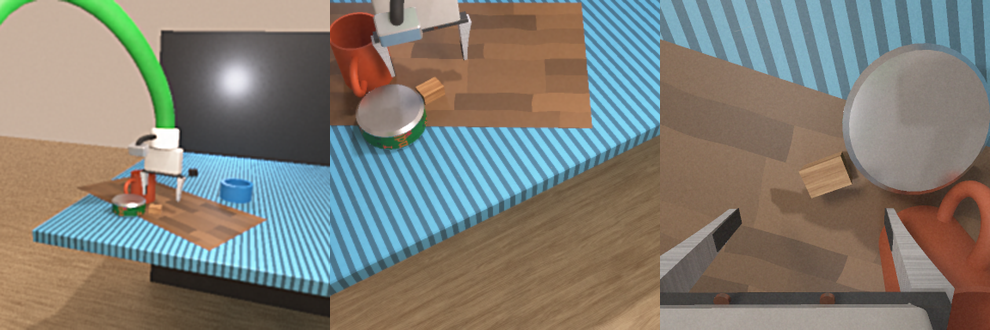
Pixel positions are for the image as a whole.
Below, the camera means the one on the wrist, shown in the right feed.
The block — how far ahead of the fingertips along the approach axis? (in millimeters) 20 mm
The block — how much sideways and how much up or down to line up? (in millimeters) right 7 mm, then up 19 mm
